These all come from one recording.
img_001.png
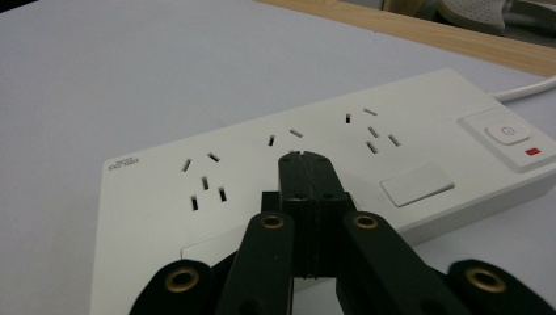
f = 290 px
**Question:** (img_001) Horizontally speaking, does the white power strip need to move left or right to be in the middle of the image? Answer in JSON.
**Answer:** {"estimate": "left"}

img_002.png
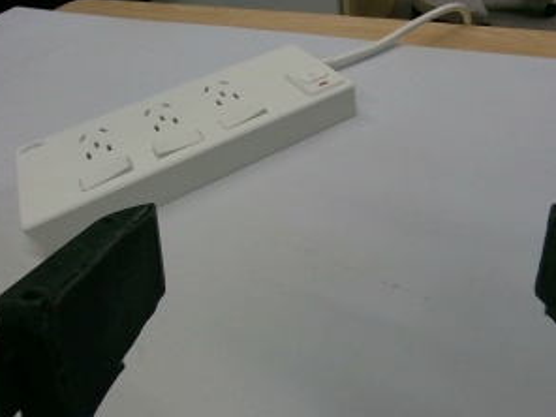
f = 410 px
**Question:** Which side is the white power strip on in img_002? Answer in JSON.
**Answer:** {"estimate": "left"}

